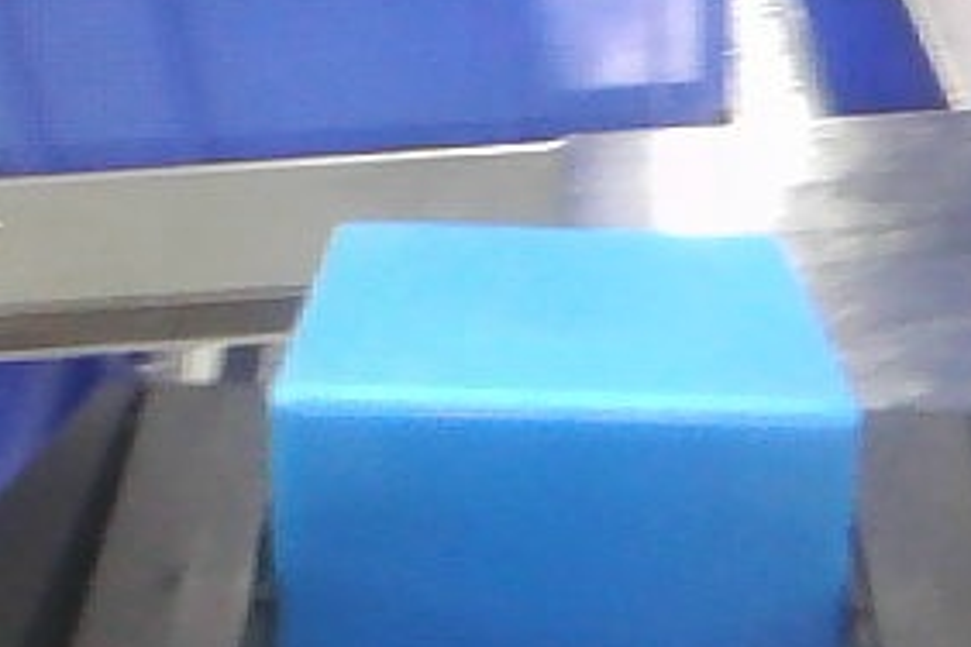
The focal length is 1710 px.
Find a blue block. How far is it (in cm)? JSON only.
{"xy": [566, 449], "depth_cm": 9.7}
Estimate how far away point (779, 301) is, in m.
0.116
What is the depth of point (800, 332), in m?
0.111
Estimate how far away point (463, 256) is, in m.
0.123
